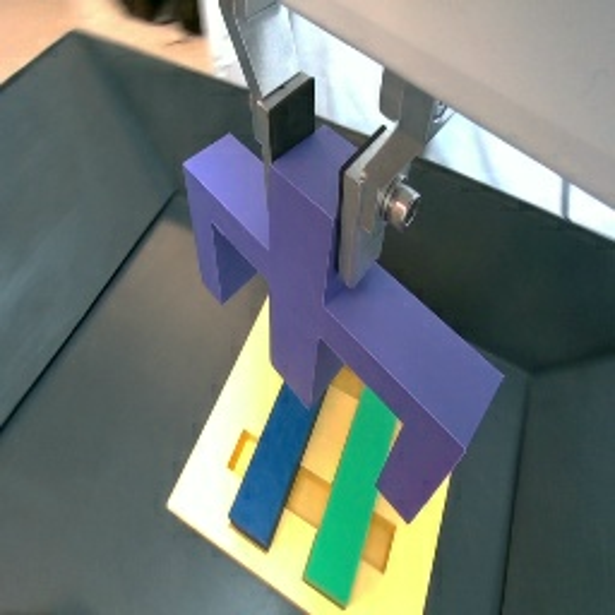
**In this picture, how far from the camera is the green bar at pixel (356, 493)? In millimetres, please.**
~319 millimetres

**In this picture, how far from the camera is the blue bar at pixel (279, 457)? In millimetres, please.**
~332 millimetres

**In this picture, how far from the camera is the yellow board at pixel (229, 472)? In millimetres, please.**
~355 millimetres

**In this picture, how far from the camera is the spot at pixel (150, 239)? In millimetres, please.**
~547 millimetres

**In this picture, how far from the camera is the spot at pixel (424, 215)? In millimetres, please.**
~427 millimetres

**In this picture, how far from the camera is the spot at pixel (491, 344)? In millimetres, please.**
~458 millimetres

